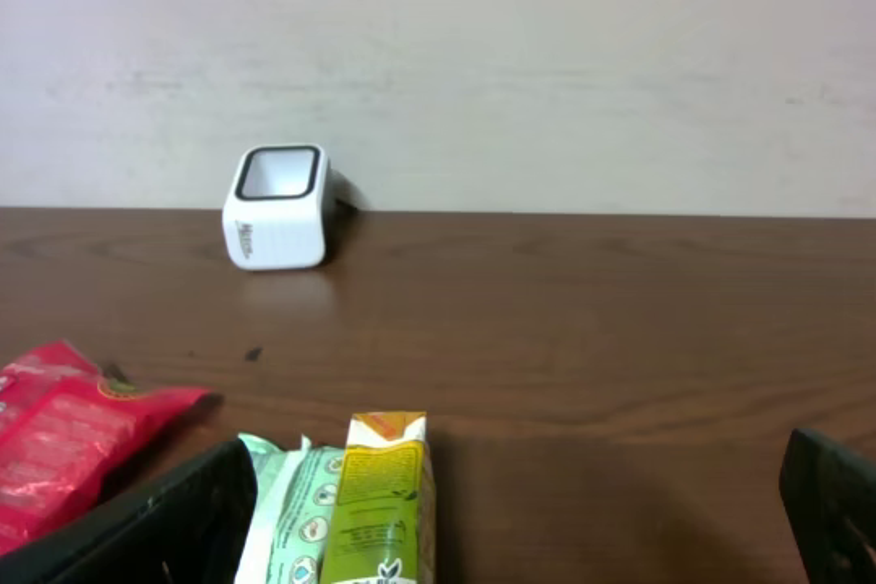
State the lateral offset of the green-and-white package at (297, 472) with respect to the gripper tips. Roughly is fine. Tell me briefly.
From here, 10 cm to the left.
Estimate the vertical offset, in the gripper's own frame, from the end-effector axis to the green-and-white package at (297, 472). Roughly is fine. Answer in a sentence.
Move 12 cm down.
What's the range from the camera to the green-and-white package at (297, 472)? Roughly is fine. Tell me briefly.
Roughly 26 cm from the viewpoint.
